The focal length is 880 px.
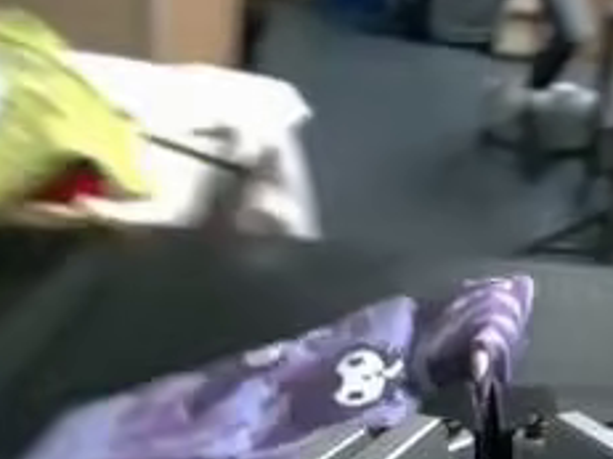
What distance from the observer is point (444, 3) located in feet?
20.247

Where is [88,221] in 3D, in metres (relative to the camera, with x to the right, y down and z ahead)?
(-0.162, -0.007, 0.697)

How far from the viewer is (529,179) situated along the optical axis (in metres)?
3.465

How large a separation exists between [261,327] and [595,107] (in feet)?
10.380

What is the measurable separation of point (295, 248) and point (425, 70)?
477.0cm

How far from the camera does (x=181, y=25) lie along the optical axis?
2288 mm

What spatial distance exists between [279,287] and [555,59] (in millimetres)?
3479

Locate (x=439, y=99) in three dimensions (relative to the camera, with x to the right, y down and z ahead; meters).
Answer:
(0.723, -0.704, 4.650)

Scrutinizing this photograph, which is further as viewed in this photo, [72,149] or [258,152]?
[258,152]

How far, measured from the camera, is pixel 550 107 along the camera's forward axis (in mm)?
3680

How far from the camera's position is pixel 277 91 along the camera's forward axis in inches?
47.29

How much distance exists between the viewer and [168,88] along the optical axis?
1.108m

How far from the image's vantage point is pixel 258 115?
42.56 inches

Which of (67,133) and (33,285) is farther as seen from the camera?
(67,133)

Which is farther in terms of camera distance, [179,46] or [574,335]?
[179,46]

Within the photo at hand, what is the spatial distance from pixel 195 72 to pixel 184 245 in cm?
59.4

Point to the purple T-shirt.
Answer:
(266, 415)

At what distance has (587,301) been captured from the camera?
60.8cm
